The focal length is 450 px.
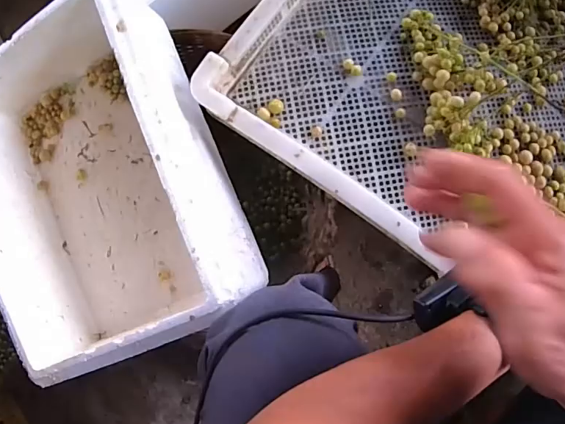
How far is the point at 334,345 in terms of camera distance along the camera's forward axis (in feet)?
1.082

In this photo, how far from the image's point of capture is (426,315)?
0.330m

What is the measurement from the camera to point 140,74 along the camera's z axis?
451 mm

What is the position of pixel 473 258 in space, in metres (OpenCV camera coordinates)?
(0.088, 0.020, 0.195)

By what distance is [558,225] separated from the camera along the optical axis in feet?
0.636

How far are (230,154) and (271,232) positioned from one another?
16.6 cm

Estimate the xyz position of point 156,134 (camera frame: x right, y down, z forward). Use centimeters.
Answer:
(-12.7, -8.1, 44.4)

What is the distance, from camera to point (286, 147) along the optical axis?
0.511 m

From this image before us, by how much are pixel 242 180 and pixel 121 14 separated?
0.405m

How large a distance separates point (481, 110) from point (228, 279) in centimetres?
38.3

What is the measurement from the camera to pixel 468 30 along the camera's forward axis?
1.820 ft

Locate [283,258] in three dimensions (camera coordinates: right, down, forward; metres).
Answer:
(0.002, 0.081, 0.783)

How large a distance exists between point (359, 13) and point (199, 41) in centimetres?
28.4

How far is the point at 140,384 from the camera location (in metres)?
0.844

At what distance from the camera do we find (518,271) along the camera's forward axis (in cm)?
18.5

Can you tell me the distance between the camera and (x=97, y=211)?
632 mm
